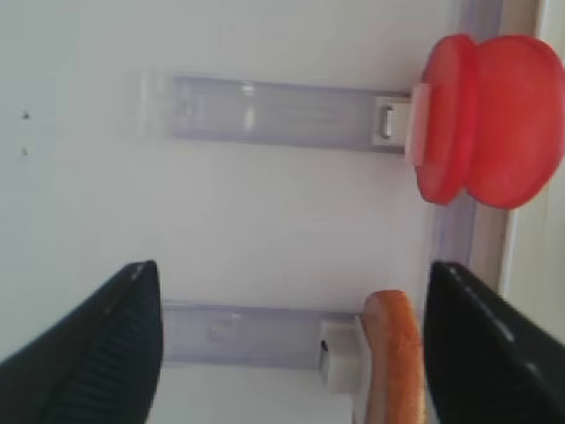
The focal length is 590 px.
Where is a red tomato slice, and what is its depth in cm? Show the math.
Location: (452, 66)
Opposite edges: (441, 203), (454, 35)
Size in the image = √((454 - 441)² + (203 - 35)²) = 169 px
Actual size ≈ 7.5 cm
Depth = focal length × actual size / size in the image = 590 × 7.5 / 169 = 26.2 cm
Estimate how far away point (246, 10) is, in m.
0.32
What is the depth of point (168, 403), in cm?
34.0
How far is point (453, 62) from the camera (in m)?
0.25
